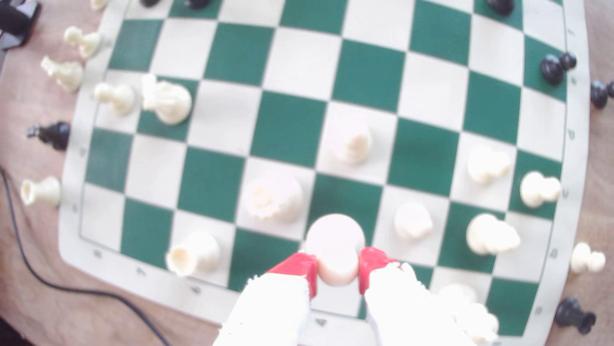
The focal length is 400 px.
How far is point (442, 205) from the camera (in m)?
0.208
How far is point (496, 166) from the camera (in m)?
0.178
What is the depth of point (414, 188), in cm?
20.9
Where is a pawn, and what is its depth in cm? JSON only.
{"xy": [540, 189], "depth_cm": 18.6}
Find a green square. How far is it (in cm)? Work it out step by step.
Pixel: (369, 70)
Edge pixels: (337, 69), (400, 82)
Size in pixels = sqrt((400 - 337)**2 + (82 - 69)**2) = 64 px
Actual size ~ 3.5 cm
Depth = focal length * actual size / size in pixels = 400 * 3.5 / 64 = 21.9 cm
